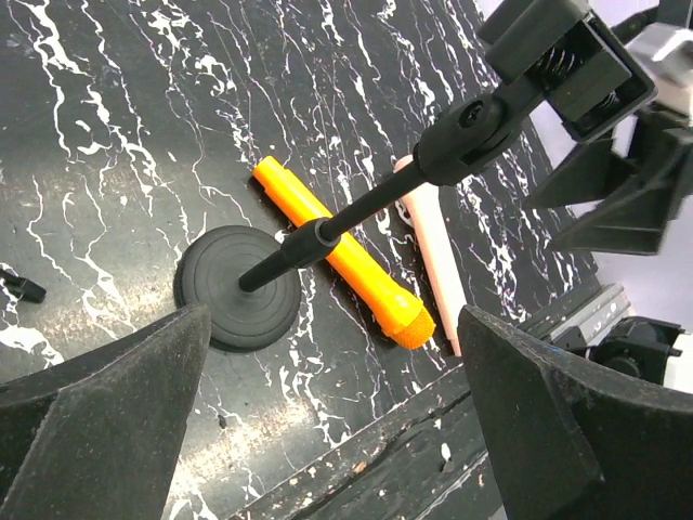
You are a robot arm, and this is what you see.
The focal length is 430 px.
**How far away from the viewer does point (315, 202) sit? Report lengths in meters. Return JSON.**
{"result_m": 0.40}

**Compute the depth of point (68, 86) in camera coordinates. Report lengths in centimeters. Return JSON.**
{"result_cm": 34}

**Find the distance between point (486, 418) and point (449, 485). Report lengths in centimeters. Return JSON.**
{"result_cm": 37}

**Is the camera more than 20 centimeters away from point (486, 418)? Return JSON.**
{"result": false}

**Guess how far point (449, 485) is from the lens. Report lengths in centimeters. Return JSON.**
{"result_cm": 43}

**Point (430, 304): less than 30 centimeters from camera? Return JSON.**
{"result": false}

